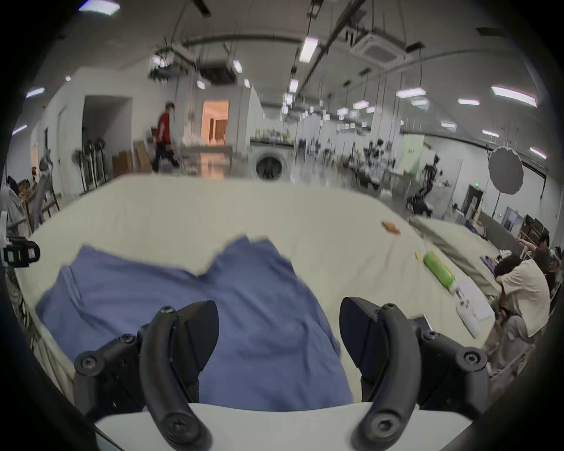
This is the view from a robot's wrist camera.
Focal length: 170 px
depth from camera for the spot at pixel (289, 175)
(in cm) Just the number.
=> 219
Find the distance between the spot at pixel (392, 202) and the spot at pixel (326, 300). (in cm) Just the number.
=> 445
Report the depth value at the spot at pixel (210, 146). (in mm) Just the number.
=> 1840
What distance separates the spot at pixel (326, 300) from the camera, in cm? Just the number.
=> 31
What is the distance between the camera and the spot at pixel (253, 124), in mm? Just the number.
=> 6606
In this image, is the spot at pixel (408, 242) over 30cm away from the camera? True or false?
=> true
